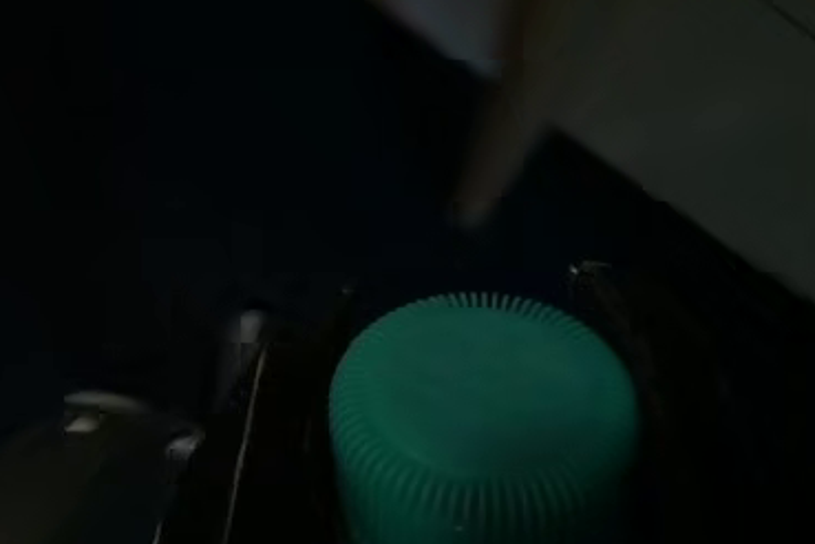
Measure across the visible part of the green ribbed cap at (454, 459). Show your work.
Actual size ≈ 2.3 cm
Opposite edges: (336, 459), (630, 459)
Apparent size = 630 − 336 = 294 px
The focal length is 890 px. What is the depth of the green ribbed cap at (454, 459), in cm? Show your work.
Distance = focal length × actual size ÷ apparent size = 890 × 2.3 ÷ 294 = 7.0 cm
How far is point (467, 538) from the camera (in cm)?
6.6
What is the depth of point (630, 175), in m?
0.58
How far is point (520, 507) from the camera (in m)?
0.07
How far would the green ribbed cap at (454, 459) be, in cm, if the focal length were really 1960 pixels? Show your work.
Distance = focal length × actual size ÷ apparent size = 1960 × 2.3 ÷ 294 = 15.3 cm
